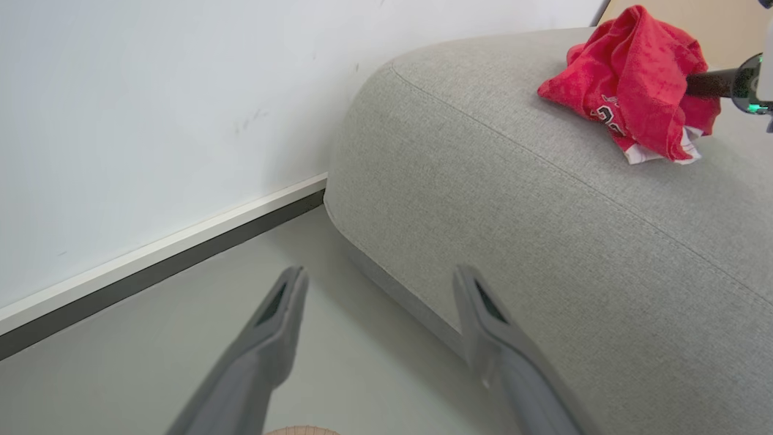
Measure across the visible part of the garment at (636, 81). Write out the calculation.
Actual size ~ 14.0 cm
Edges: (585, 43), (707, 134)
Apparent size = sqrt((707 - 585)**2 + (134 - 43)**2) = 152 px
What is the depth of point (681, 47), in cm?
28.8
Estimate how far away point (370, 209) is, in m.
0.456
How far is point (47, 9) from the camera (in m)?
0.261
